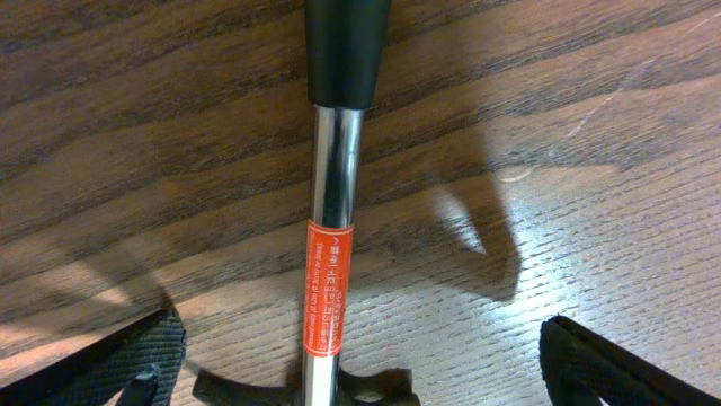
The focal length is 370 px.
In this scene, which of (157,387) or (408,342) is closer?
(157,387)

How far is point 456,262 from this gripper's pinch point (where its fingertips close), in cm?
3.2

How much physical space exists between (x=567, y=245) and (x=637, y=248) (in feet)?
0.073

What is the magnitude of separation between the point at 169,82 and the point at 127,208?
31 mm

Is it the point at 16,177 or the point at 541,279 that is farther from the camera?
the point at 541,279

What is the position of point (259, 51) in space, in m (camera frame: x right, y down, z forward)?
(-0.021, -0.030, 0.073)

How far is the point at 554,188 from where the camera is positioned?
9.2cm

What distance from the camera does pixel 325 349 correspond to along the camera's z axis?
0.091 meters

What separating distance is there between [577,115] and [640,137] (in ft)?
0.062

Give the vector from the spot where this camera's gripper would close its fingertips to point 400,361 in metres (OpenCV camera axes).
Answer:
(0.012, 0.015, 0.017)

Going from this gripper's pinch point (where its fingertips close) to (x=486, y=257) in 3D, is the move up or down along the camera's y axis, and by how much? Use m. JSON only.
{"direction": "up", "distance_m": 0.019}

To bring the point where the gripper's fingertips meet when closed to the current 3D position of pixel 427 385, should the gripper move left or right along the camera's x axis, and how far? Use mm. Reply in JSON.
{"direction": "right", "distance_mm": 22}

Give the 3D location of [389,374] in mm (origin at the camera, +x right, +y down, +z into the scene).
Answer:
(8, 53, 113)

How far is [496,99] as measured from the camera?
8.2cm

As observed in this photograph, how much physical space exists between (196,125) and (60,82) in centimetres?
2.6

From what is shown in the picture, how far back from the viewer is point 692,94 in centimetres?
8.6

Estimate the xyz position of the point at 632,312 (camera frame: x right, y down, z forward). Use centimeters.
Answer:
(8.4, 3.4, 11.3)

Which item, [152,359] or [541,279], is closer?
[152,359]

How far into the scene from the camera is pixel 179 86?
0.243ft

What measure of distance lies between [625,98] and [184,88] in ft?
0.324

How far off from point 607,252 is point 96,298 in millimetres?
138

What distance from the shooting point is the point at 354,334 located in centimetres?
10.6

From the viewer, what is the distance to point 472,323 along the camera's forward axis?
0.108 meters

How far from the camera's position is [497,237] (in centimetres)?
9.7

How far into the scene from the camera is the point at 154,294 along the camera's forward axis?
0.094 metres
